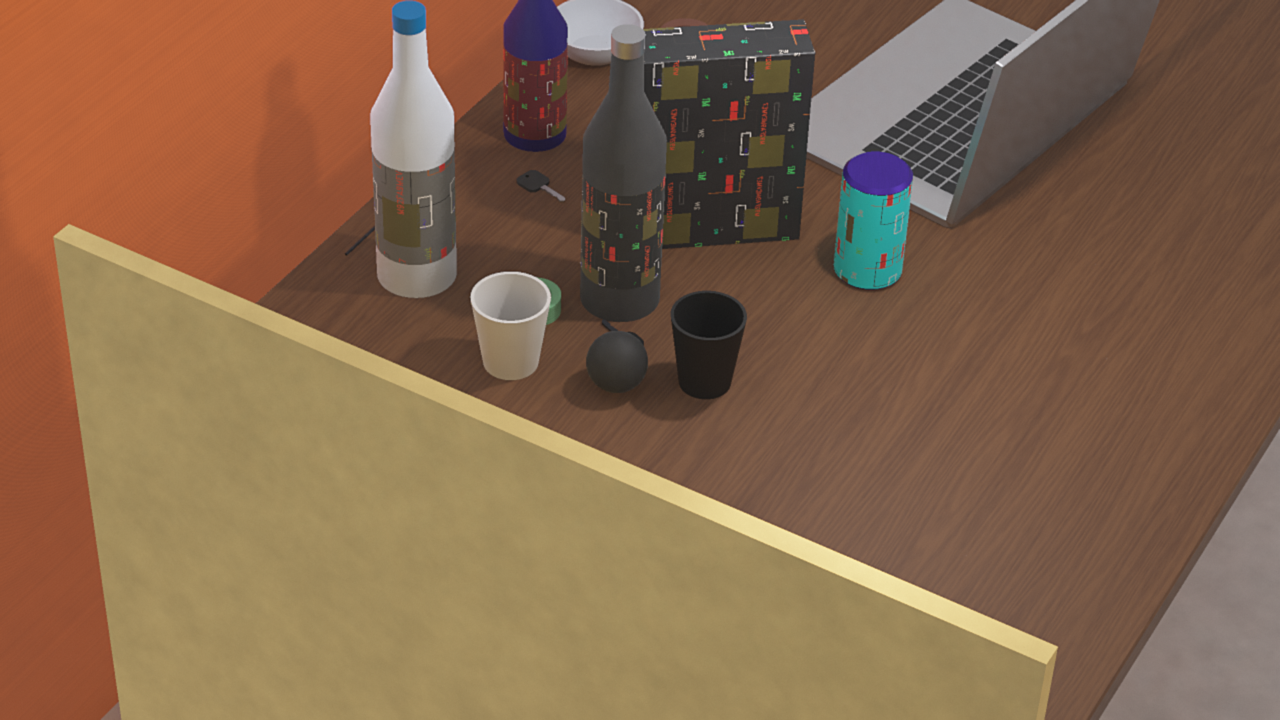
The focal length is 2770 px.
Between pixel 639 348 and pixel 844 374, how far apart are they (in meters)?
0.199

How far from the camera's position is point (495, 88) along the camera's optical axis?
113.61 inches

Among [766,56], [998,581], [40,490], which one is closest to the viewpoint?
[998,581]

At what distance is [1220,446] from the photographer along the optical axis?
2.503 meters

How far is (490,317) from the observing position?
8.165 ft

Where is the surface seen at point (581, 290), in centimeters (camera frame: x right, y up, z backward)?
(-5.5, 6.6, -262.1)

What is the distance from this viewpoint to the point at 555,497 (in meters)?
2.156

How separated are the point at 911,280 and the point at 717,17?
47.4cm

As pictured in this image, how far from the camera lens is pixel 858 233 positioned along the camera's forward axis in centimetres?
261.0

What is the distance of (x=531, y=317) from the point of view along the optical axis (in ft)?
8.170

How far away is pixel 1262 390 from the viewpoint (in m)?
2.563

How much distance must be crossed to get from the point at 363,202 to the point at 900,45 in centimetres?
74.7

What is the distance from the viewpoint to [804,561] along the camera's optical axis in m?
2.046

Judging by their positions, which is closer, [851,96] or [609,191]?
[609,191]

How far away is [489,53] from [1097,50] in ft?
3.198

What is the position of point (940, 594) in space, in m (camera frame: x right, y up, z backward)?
(0.255, -0.199, -2.353)

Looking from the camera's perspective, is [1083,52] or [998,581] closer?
[998,581]
